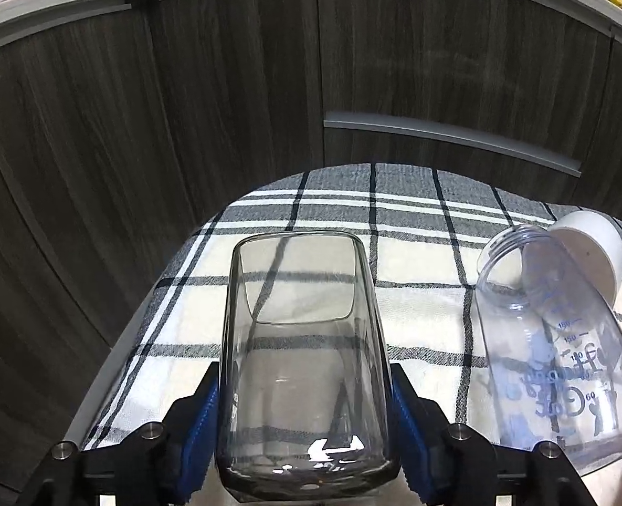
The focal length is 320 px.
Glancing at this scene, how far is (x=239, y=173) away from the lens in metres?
0.769

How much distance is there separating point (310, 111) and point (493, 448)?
0.664m

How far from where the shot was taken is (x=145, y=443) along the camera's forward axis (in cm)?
6.3

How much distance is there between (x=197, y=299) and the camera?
191 millimetres

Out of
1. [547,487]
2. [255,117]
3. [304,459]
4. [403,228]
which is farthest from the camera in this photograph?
[255,117]

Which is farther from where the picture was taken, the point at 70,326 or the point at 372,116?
the point at 372,116

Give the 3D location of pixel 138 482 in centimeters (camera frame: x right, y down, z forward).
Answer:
(-3.9, 5.0, 5.0)

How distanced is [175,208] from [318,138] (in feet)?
1.356

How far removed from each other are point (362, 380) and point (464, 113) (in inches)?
24.50

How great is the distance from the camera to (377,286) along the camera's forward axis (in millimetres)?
192

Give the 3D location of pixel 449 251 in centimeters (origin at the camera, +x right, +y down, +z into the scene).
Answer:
(9.9, -0.3, 21.6)

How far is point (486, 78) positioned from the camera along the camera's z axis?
1.580 feet

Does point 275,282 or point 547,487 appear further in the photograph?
point 275,282

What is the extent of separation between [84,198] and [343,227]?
1.715ft

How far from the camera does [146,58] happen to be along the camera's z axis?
22.11 inches

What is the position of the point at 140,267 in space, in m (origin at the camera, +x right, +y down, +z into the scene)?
(-0.402, 0.027, 0.688)

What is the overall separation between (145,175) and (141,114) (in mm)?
144

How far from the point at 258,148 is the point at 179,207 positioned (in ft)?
0.915

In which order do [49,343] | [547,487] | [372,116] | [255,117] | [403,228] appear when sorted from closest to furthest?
[547,487], [403,228], [49,343], [372,116], [255,117]

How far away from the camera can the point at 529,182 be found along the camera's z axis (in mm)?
578

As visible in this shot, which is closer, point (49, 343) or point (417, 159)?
point (49, 343)

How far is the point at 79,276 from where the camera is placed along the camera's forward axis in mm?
501

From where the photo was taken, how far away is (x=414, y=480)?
2.57 inches
